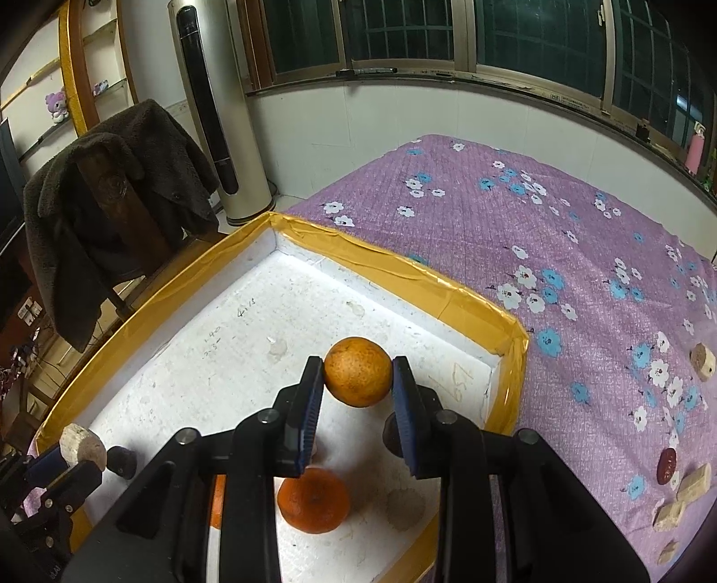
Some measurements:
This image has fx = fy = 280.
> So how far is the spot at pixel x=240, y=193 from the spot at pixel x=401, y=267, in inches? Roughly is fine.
Roughly 68 inches in a straight line.
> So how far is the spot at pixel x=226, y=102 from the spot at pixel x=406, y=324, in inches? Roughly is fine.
Roughly 65 inches in a straight line.
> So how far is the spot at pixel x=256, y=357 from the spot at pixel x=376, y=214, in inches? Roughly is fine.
Roughly 7 inches in a straight line.
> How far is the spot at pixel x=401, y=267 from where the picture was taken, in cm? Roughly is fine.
Looks like 17 centimeters.
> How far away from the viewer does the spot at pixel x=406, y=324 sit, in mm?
Roughly 183 millimeters.
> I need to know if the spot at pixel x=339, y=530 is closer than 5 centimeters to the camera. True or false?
false
